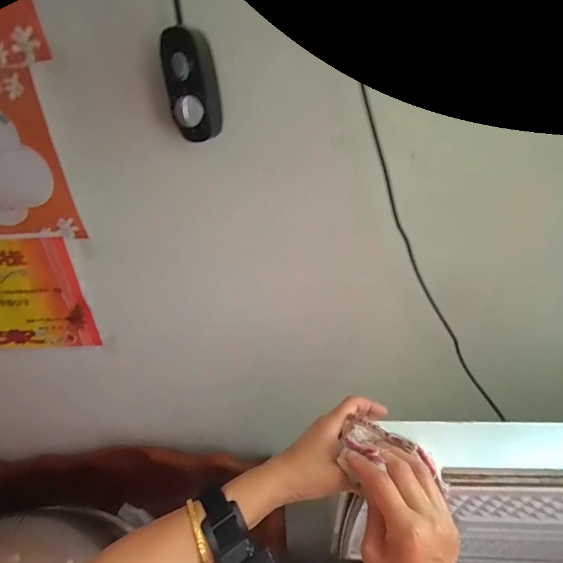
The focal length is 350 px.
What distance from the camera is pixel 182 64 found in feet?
1.177

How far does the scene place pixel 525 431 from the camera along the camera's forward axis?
1.251ft

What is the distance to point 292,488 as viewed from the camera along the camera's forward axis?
34.9 cm

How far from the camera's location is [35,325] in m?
0.552

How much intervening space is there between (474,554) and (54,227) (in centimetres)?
83.9

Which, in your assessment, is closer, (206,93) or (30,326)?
(206,93)

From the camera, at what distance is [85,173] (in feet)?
1.641

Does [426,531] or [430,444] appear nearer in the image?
[426,531]

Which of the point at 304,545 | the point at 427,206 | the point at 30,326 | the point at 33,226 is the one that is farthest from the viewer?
the point at 304,545

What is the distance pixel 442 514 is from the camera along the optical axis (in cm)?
30.5

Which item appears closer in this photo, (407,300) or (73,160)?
(73,160)

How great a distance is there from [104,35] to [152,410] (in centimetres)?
62.6

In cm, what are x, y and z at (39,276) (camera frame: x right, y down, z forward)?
(-36.1, -0.8, 52.8)

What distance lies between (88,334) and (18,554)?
1.043 feet

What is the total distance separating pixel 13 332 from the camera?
0.560 metres

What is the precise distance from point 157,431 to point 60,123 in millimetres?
565

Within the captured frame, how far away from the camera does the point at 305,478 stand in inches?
13.89

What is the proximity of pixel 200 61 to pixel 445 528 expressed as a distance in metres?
0.484

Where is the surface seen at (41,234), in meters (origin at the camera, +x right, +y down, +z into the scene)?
(-0.321, -0.063, 0.474)

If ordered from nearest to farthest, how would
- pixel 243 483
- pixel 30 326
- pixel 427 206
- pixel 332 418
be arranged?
pixel 243 483 < pixel 332 418 < pixel 30 326 < pixel 427 206

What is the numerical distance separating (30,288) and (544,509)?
763mm

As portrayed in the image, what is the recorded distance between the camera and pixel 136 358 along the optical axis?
2.054ft

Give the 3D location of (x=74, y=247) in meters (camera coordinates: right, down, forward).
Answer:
(-0.295, -0.049, 0.504)
